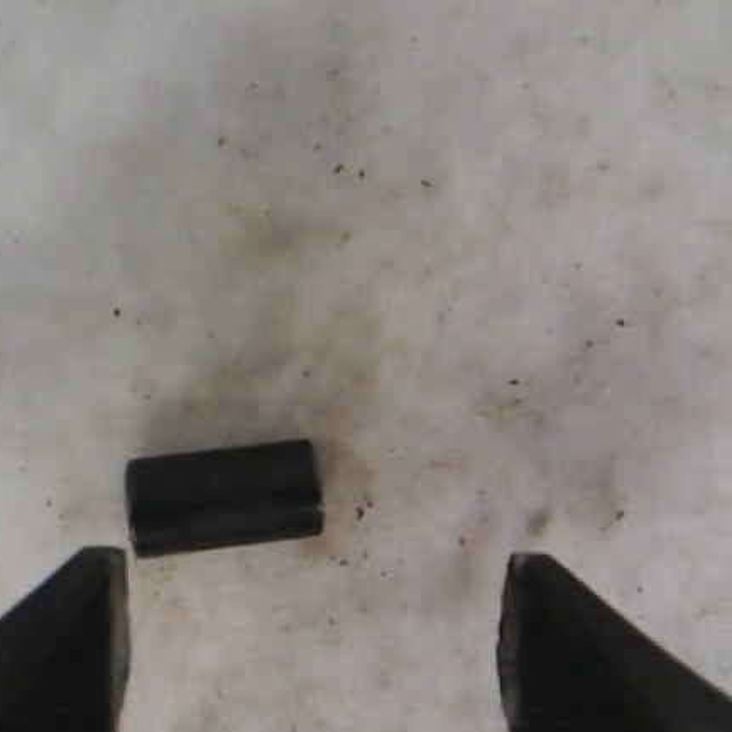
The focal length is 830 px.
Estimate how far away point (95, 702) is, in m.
0.101
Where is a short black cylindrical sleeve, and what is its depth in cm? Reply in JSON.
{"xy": [223, 496], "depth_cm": 14.4}
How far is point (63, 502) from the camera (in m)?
0.157
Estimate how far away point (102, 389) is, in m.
0.155
